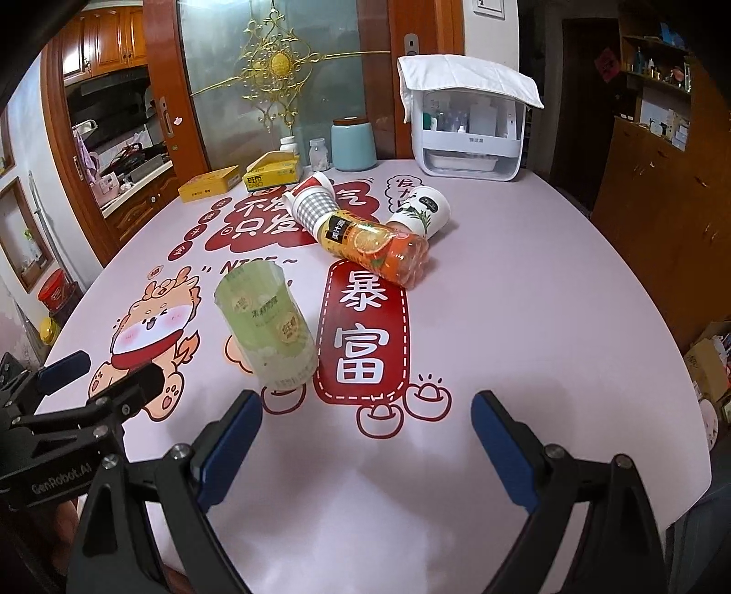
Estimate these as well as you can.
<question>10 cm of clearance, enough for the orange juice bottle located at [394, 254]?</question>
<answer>yes</answer>
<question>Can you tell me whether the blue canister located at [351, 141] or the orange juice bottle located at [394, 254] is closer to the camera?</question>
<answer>the orange juice bottle</answer>
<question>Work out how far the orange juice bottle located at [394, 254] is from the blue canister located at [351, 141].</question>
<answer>45.7 cm</answer>
